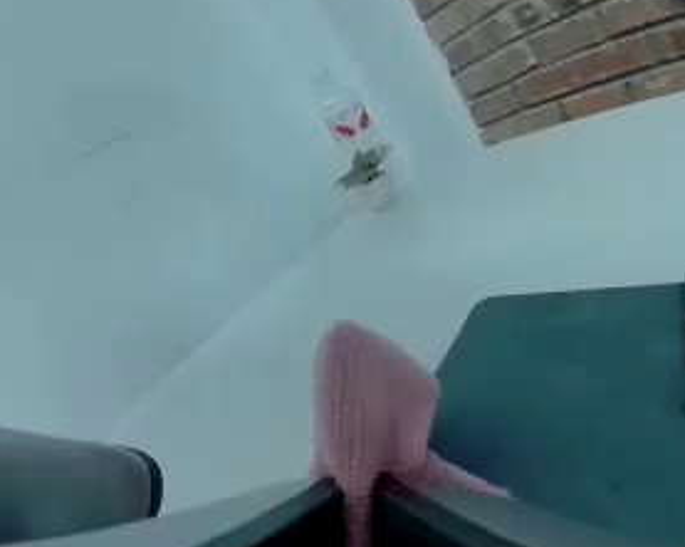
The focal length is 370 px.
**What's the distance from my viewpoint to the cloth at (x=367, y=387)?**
~10.0 cm

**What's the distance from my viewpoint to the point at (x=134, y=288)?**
~49.1 cm

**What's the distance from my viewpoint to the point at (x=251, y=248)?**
~57.5 cm

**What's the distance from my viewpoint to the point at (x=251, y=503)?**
~8.3 cm

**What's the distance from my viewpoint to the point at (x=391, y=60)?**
~61.1 cm

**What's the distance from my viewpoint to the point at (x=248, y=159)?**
~58.1 cm

